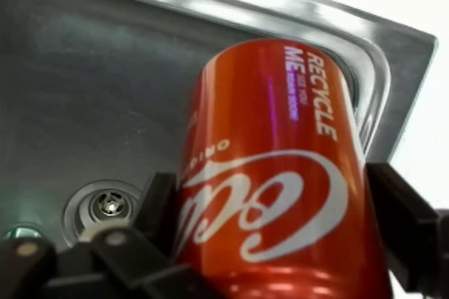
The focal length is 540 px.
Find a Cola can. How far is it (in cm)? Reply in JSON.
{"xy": [276, 237], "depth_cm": 12.4}
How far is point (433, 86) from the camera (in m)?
0.490
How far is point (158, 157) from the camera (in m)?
0.636
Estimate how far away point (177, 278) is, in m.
0.097
